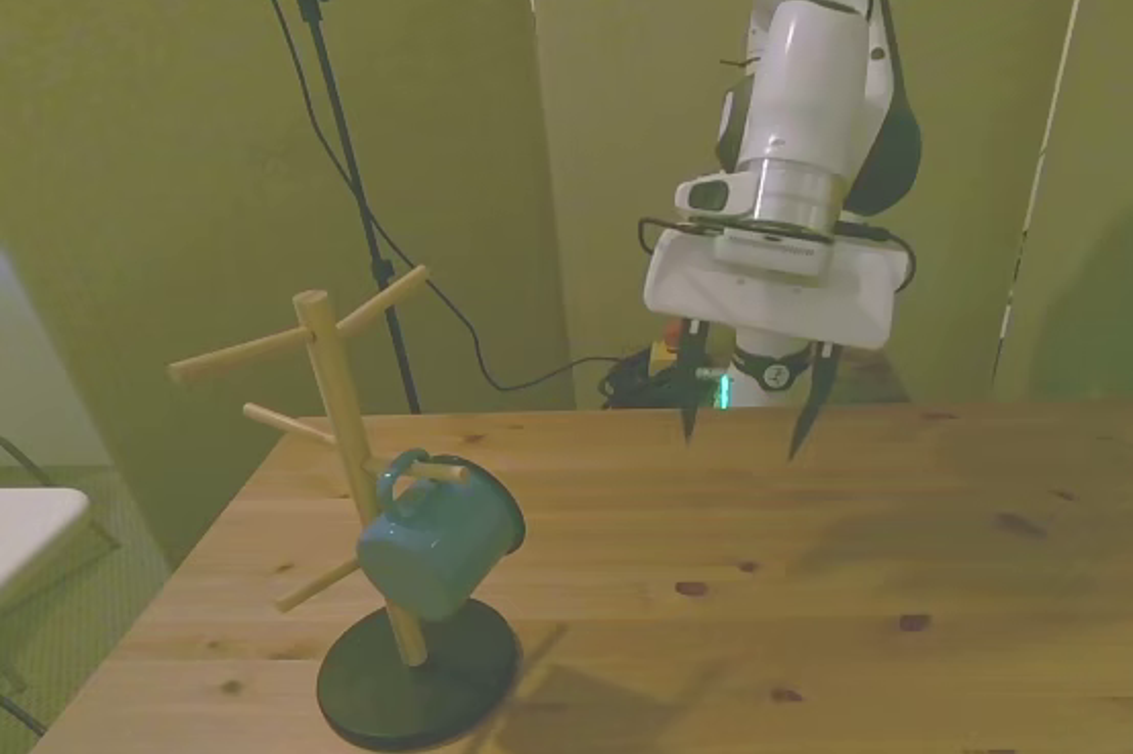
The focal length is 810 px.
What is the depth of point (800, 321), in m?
0.64
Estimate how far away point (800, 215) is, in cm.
61.2
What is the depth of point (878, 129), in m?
0.69
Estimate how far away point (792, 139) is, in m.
0.61
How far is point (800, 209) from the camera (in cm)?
61.1
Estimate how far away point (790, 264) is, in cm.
64.1
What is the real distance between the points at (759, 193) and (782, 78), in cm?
8.5
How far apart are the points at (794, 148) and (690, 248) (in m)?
0.11
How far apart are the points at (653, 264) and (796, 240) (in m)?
0.12
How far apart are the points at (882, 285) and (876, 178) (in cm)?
13.4
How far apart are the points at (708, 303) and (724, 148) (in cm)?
14.6
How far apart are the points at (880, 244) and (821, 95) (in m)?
0.12
